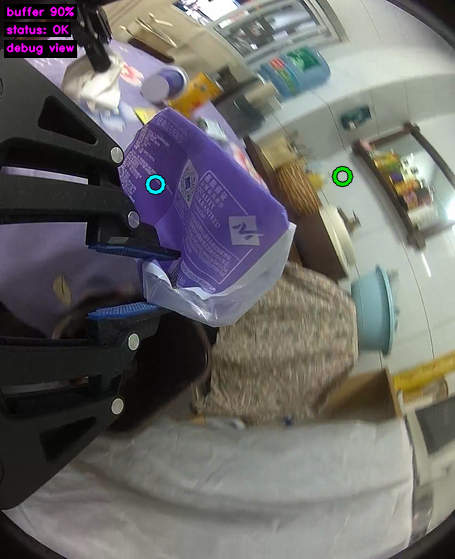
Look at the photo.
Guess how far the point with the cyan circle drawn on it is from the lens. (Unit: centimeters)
10.4 centimeters.
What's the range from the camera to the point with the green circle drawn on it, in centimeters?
107.6 centimeters.
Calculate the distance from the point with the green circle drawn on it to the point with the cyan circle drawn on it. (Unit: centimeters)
135.0 centimeters.
